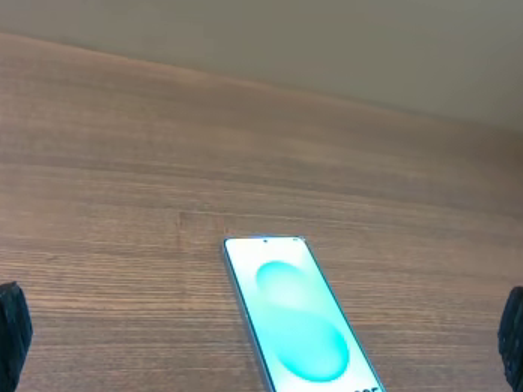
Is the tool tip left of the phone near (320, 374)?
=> Yes.
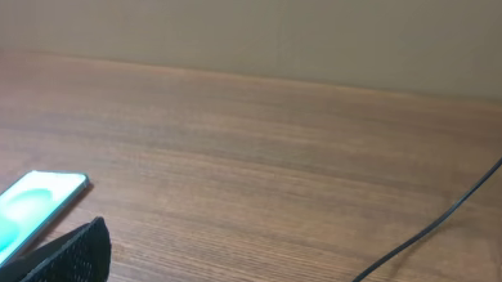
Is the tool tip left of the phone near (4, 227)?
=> No.
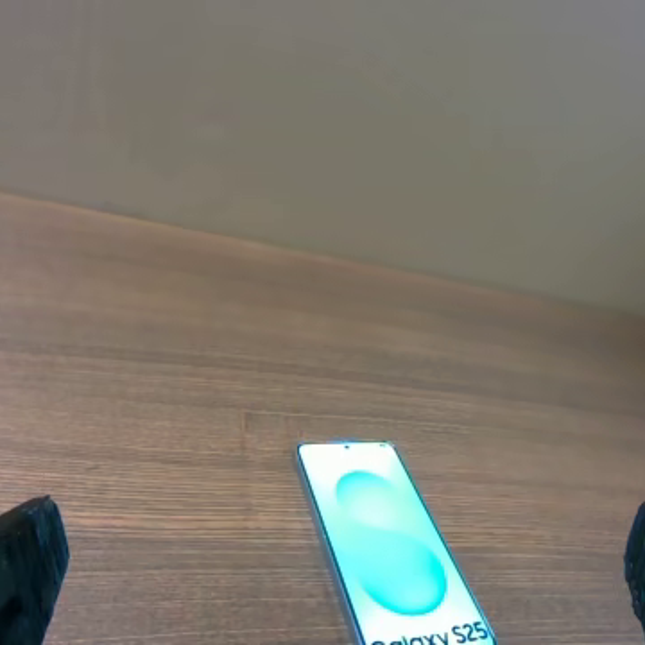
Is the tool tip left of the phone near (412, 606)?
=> Yes.
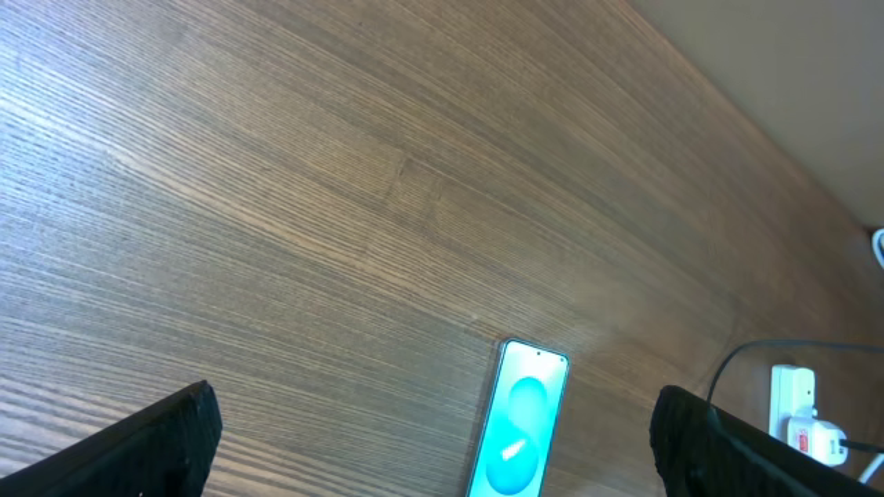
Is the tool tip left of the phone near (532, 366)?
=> Yes.
